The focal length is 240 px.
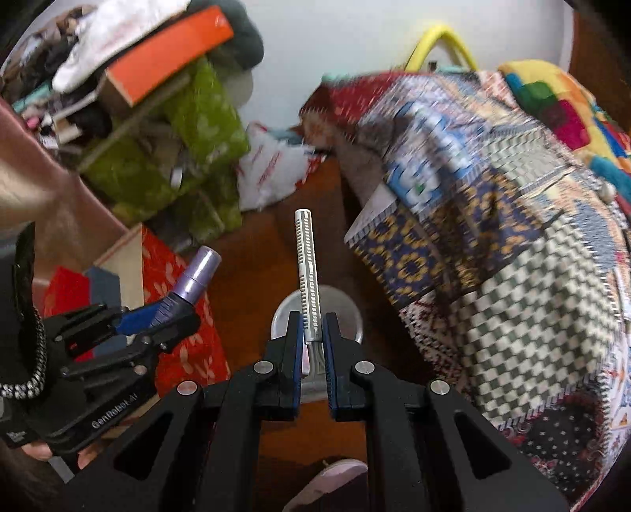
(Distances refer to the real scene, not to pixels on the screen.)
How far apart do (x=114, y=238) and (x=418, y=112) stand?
775 mm

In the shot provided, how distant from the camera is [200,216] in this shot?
2.515 feet

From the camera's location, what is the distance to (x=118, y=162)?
408 mm

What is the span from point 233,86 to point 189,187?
528mm

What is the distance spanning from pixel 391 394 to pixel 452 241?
26.7 cm

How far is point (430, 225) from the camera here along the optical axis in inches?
11.23

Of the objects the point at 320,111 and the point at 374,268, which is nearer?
the point at 374,268

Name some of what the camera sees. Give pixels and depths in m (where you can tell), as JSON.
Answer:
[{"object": "orange box", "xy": [170, 51]}, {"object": "bright multicoloured blanket", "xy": [552, 102]}, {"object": "white comb", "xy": [308, 276], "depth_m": 0.130}, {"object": "pink slipper", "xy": [331, 481]}, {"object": "round white bin", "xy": [351, 311], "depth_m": 0.480}]

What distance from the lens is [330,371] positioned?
8.0 cm

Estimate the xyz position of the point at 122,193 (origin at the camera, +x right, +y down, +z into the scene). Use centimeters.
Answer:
(-48.2, -17.4, 48.1)

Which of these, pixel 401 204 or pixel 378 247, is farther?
pixel 378 247

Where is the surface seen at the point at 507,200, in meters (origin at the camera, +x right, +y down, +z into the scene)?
(0.241, -0.073, 0.214)

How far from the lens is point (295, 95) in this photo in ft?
2.875

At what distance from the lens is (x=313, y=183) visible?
915 mm

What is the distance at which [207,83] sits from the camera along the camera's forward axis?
38.8 centimetres

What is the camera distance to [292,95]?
87.6 cm

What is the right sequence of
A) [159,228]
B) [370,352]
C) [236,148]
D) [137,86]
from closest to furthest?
[137,86]
[236,148]
[370,352]
[159,228]

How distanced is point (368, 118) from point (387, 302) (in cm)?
48.8
